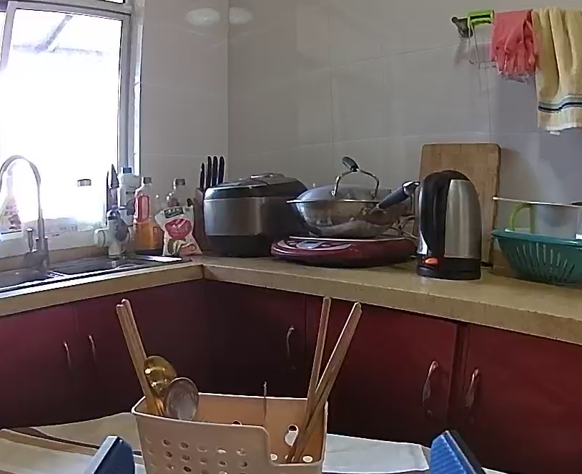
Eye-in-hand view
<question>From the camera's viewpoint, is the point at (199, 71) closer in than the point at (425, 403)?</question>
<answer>nope</answer>
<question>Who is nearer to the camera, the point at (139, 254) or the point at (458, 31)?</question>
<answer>the point at (458, 31)</answer>
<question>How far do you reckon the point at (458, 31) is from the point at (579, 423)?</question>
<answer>1.17 m</answer>
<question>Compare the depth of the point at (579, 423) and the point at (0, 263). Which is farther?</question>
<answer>the point at (0, 263)</answer>
